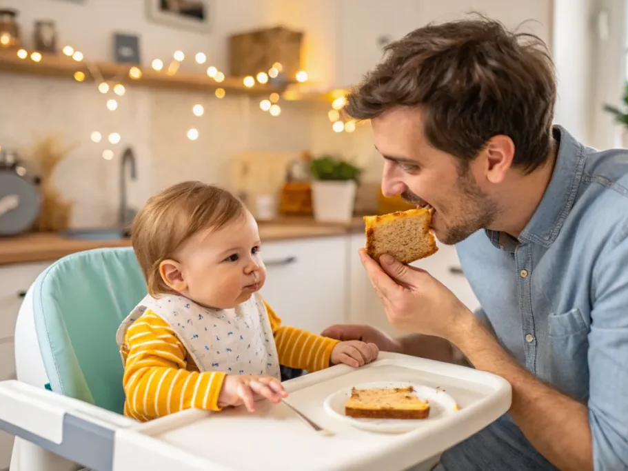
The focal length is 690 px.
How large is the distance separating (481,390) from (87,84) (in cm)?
237

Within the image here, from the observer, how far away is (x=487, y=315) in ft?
5.10

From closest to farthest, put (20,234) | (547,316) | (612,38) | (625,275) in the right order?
1. (625,275)
2. (547,316)
3. (20,234)
4. (612,38)

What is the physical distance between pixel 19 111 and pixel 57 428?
2077 millimetres

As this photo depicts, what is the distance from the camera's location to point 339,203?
129 inches

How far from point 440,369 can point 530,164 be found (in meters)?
0.44

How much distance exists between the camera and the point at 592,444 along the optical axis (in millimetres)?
1119

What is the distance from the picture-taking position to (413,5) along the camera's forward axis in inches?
136

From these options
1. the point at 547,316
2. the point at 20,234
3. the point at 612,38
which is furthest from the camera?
the point at 612,38

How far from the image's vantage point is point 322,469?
0.76 metres

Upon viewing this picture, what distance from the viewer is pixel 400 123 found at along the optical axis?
4.16 feet

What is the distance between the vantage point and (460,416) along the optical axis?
3.06ft

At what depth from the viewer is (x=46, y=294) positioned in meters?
1.25

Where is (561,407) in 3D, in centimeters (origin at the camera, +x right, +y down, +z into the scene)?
(41, 29, 115)

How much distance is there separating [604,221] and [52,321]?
3.23 ft

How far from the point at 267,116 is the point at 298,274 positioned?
1130 mm

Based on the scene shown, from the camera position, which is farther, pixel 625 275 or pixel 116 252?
pixel 116 252

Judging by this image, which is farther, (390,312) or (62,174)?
(62,174)

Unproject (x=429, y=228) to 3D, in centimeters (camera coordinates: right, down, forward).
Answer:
(23, -1, 136)

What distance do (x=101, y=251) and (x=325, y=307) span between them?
1.77m

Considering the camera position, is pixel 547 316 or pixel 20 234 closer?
pixel 547 316

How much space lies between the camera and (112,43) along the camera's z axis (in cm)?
299

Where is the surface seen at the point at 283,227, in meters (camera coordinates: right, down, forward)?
(-0.13, -0.03, 3.05)
